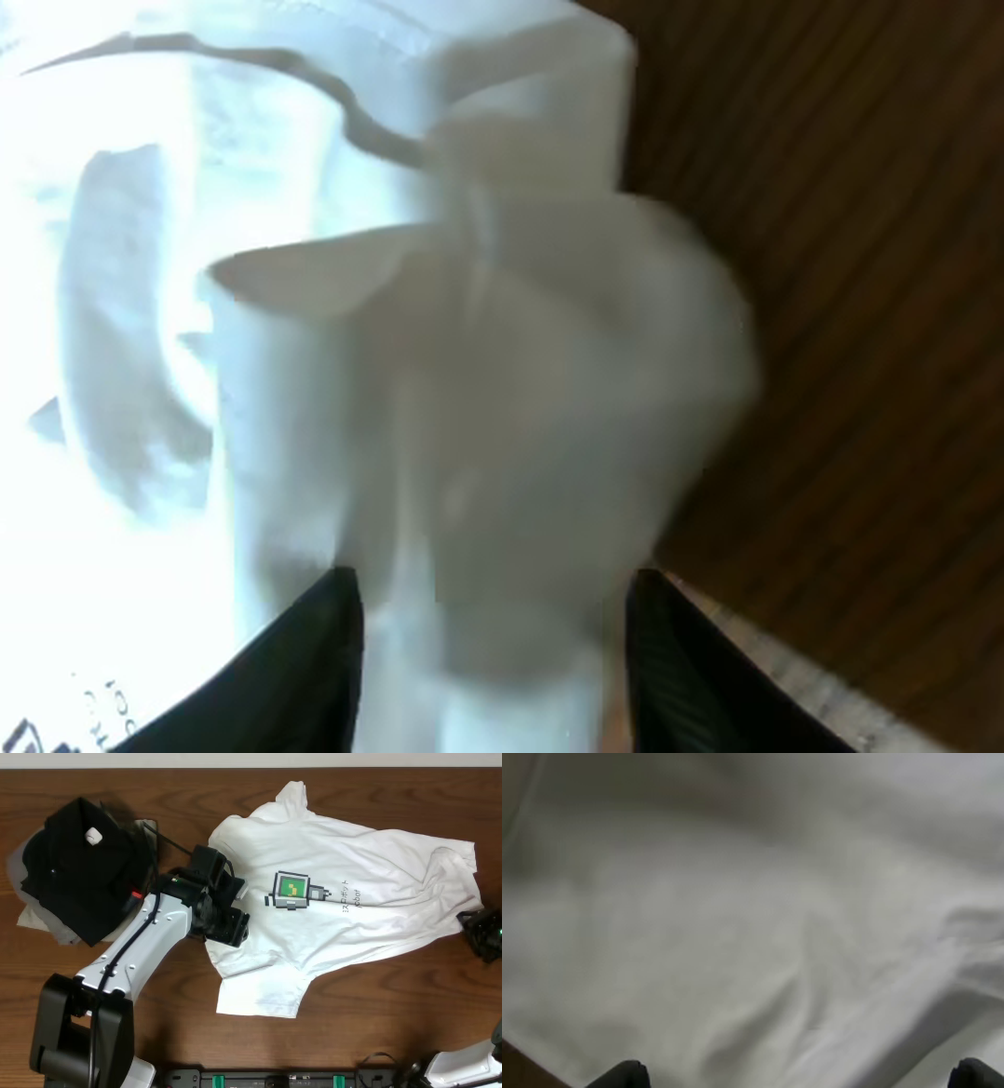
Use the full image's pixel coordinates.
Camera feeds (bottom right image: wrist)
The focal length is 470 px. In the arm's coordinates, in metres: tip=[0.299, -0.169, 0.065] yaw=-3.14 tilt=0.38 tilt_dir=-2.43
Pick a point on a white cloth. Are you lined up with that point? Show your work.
White cloth: pixel (840, 874)
Where the gripper would land: (735, 969)
Error right in the picture ≈ 0.037 m
Error up in the picture ≈ 0.033 m
Picture right, in the arm's axes = (cos(yaw), sin(yaw)) = (cos(-3.14), sin(-3.14)) = (-1.000, -0.002)
Picture up, in the arm's axes = (-sin(yaw), cos(yaw)) = (0.002, -1.000)
Move = error right × picture right + error up × picture up = 0.037 × (-1.000, -0.002) + 0.033 × (0.002, -1.000) = (-0.037, -0.033) m
New position = tip + move = (0.299, -0.169) + (-0.037, -0.033) = (0.262, -0.202) m
Distance to move = √((-0.037)² + (-0.033)²) = 0.050 m
Lined up (within 0.02 m)? 0.050 ≥ 0.02, so no
